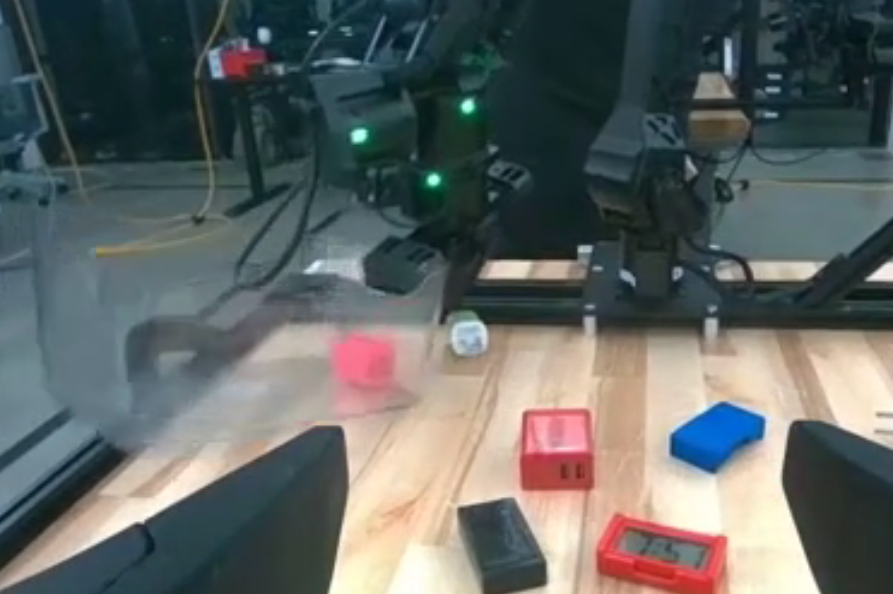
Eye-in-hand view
**Answer with one object name: which is farther from the gripper's fingertips, the blue block at <711, 436> or the digital display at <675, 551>?**
blue block

**Horizontal position check: is the blue block at <711, 436> right or left of the red block at <557, 426> in the image?**
right

**Measured from the digital display, is the red block at <557, 426> up or down in the camera frame?**
up

